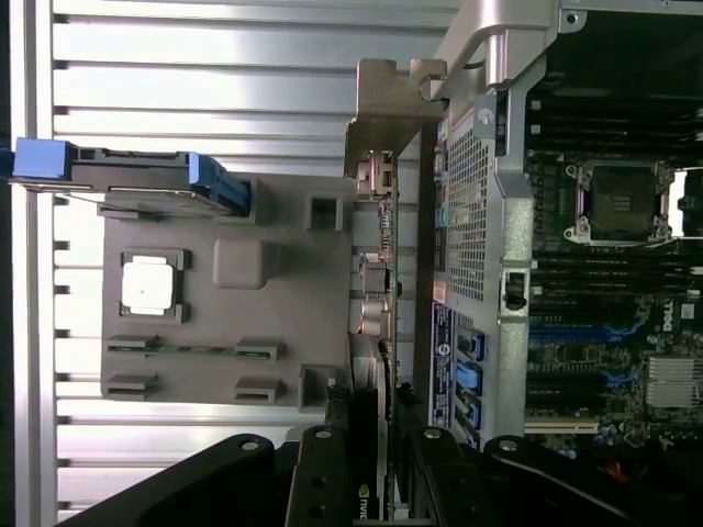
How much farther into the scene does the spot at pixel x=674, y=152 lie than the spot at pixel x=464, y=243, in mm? 83
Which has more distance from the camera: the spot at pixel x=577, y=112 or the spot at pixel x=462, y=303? spot at pixel x=577, y=112
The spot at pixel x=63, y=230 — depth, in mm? 387
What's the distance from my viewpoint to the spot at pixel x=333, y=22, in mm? 385
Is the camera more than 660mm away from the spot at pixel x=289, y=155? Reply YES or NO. NO
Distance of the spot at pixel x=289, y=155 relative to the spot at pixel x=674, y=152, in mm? 341
